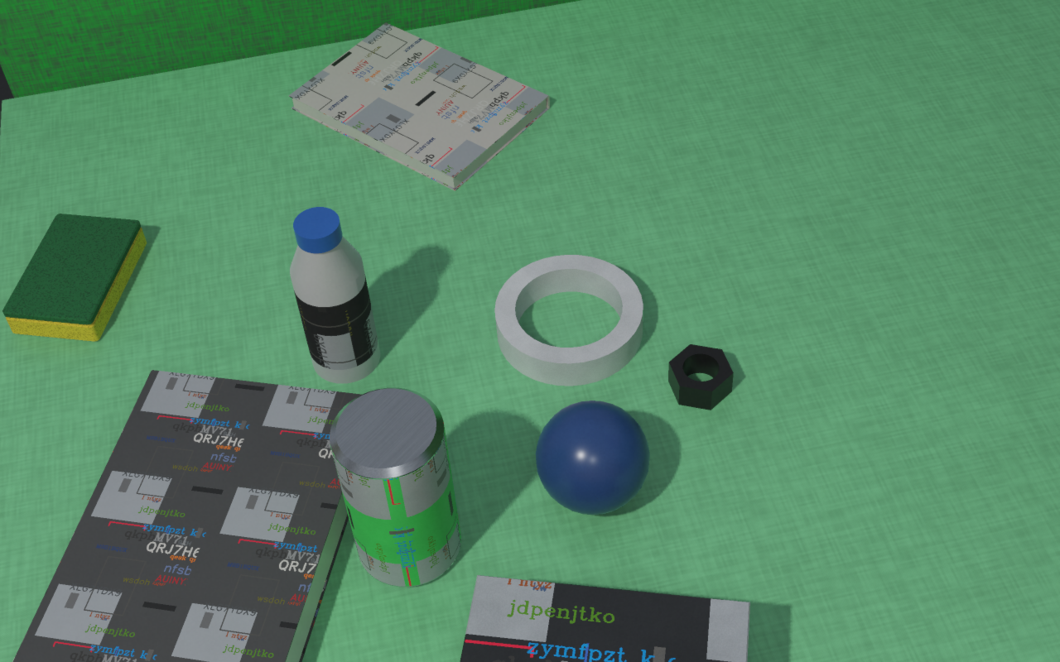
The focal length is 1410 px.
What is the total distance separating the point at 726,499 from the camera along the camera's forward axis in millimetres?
910

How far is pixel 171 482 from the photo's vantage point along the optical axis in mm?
904

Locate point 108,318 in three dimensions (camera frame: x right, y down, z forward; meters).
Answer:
(-0.310, -0.009, 1.041)

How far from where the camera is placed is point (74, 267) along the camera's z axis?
1048 millimetres

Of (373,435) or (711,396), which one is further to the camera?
(711,396)

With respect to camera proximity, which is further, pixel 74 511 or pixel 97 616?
pixel 74 511

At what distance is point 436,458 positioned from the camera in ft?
2.636

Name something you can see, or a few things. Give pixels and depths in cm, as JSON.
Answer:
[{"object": "sponge", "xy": [75, 277], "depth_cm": 104.1}, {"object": "nut", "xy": [700, 364], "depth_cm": 97.5}]

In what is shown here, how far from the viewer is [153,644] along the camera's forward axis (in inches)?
32.53

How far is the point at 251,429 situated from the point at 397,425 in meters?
0.163

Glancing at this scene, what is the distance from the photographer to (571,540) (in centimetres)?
89.5

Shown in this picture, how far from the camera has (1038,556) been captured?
2.855ft

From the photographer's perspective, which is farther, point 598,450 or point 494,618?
point 598,450

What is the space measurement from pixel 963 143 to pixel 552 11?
1.255 feet

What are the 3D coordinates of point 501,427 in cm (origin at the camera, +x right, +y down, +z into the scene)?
(-1.9, 6.5, 95.9)

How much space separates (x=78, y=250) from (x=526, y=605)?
47.9cm

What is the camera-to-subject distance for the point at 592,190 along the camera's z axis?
1112mm

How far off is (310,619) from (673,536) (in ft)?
0.760
